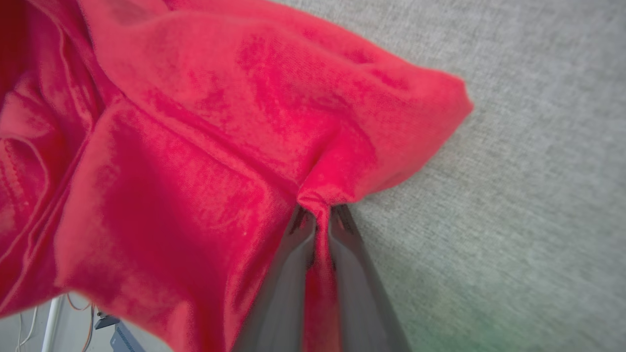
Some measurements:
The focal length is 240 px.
Prompt: the depth at pixel [549, 260]? Tell me briefly.
Response: Pixel [549, 260] lies at roughly 0.071 meters from the camera.

Prompt: Locate a red garment and estimate the distance from the camera (m). If something is missing from the image, reply 'not visible'.
Response: [193, 146], 0.119 meters

Prompt: In this image, is pixel [183, 113] over 0.2 meters away from the camera?
Response: no

